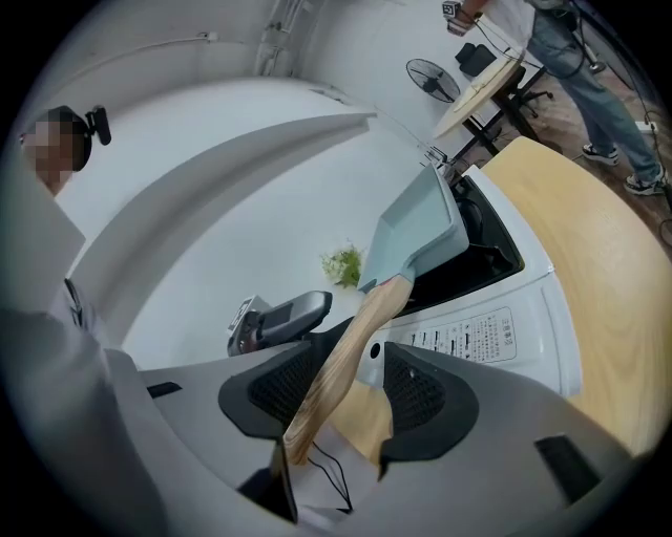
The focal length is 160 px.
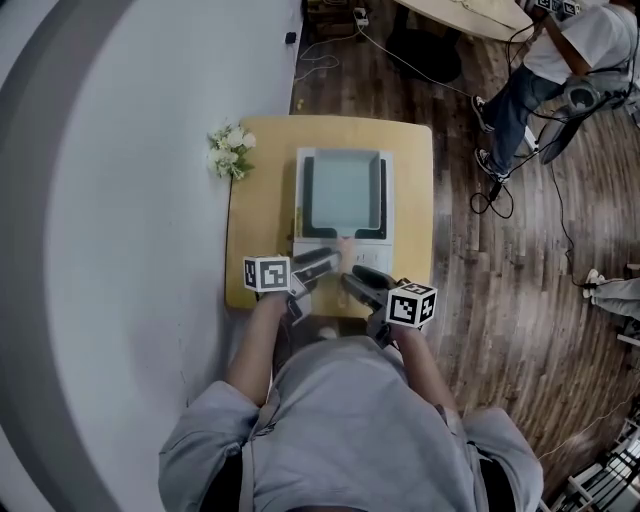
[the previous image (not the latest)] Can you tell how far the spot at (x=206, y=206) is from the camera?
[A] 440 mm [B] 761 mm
A

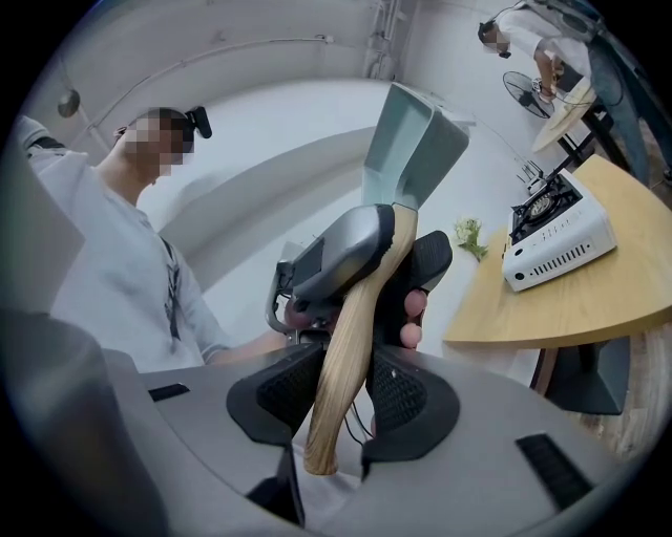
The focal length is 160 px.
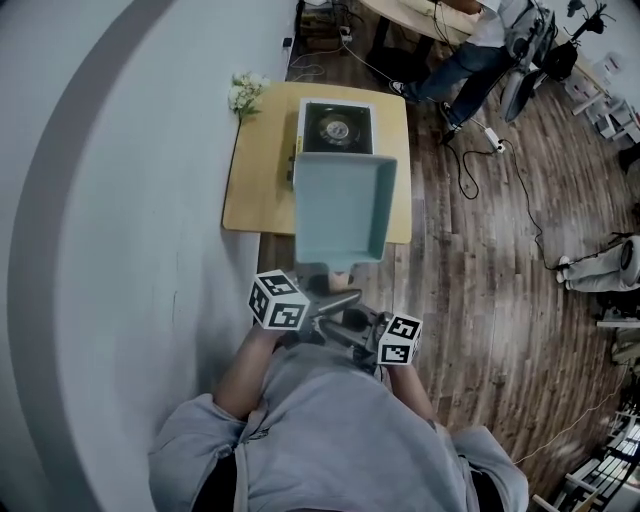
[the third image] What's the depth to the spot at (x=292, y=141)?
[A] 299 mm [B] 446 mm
B

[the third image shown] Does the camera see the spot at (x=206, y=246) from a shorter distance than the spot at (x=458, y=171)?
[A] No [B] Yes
B

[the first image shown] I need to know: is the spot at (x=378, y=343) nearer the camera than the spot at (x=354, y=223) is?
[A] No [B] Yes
B

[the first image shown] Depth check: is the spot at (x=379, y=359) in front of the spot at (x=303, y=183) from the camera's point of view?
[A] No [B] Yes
B

